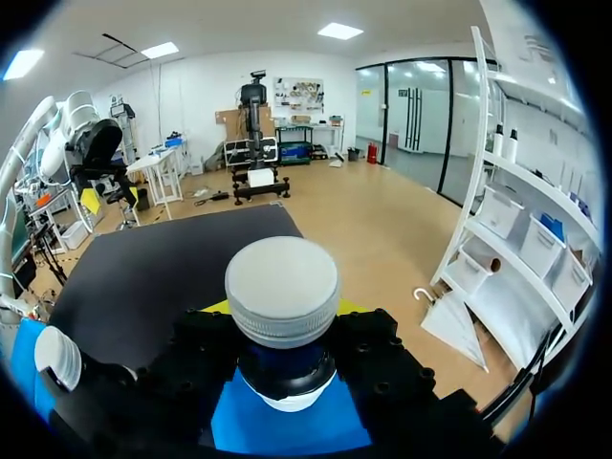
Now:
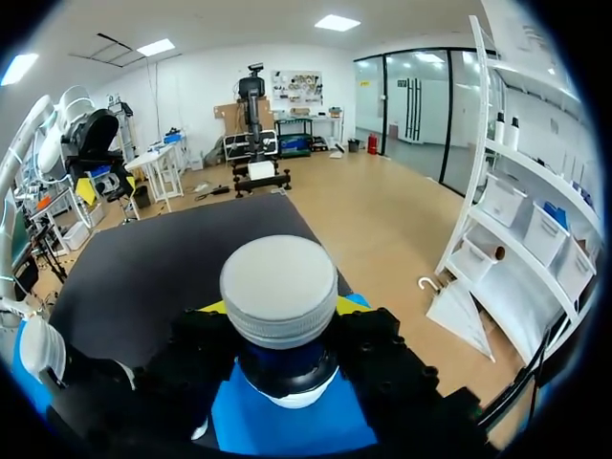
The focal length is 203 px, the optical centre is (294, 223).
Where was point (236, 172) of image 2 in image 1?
[236, 178]
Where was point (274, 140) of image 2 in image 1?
[275, 147]
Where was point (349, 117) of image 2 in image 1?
[349, 125]
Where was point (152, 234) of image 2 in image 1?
[153, 240]
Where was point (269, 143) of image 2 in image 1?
[269, 151]
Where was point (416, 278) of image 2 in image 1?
[412, 289]
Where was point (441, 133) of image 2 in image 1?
[440, 143]
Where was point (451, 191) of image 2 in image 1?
[449, 202]
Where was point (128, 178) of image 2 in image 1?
[131, 188]
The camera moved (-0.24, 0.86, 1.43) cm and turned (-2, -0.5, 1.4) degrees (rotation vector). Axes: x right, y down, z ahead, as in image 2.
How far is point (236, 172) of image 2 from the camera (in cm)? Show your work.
In image 1: (236, 178)
Lens distortion: small
Corrected for the turn = (236, 178) rotated by (2, 0.5, -1.4) degrees = (236, 172)
Parallax in x = 236 - 236 = 0 px, too small to triangulate
Depth ~ 268.1 cm
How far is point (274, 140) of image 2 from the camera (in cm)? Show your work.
In image 1: (275, 147)
Lens distortion: too large to triangulate
Depth ~ 333.1 cm
